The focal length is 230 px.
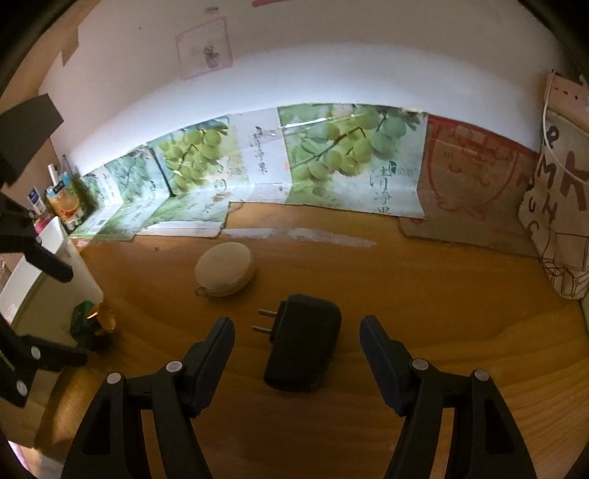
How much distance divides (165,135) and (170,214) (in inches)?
4.61

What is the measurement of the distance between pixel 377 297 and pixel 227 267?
0.12m

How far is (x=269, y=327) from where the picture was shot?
153 millimetres

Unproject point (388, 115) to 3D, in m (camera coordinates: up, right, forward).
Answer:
(0.145, 0.090, 0.181)

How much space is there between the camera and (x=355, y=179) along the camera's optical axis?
252 mm

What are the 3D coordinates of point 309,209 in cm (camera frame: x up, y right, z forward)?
(5.5, 1.2, 24.2)

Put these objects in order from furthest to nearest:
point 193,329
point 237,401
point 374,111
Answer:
point 374,111 → point 193,329 → point 237,401

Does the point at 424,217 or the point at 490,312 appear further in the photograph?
the point at 424,217

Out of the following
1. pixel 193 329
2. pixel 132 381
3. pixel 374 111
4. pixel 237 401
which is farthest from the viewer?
pixel 374 111

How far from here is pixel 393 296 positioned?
0.16m

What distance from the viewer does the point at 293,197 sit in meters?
0.26

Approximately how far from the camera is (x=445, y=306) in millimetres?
143

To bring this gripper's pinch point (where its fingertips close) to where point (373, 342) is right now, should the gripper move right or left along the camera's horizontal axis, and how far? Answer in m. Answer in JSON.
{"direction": "right", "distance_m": 0.032}

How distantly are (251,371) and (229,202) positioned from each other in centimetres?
21.2

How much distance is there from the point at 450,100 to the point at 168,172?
15.33 inches

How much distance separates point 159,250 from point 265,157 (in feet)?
0.55

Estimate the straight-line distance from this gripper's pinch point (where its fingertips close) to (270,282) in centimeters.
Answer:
5.9

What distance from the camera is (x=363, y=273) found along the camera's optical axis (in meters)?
0.18

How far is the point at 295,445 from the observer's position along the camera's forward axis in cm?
9.7

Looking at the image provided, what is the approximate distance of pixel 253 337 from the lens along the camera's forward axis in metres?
0.15

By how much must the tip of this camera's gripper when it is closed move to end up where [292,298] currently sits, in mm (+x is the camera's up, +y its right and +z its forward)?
(13, -5, 10)

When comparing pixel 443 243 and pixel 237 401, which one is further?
pixel 443 243

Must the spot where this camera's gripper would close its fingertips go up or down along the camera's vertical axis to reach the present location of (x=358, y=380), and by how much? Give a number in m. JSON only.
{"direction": "down", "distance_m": 0.036}

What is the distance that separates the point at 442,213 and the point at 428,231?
0.04 metres

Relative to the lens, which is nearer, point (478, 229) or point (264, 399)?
point (264, 399)

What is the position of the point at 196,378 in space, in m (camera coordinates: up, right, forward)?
(-0.042, -0.036, 0.067)

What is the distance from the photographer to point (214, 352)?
85 millimetres
